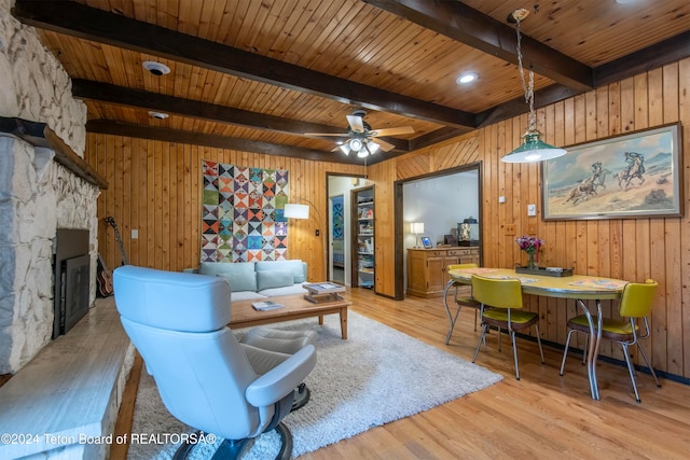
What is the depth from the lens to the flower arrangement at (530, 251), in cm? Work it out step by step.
Opposite edges: (530, 235), (530, 268)
Actual size parallel to the image plane ≈ 34.6 cm
Size in the image = 268 - 235 = 33 px
Focal length ≈ 310 px
Depth = focal length × actual size / size in the image = 310 × 34.6 / 33 = 325.0 cm
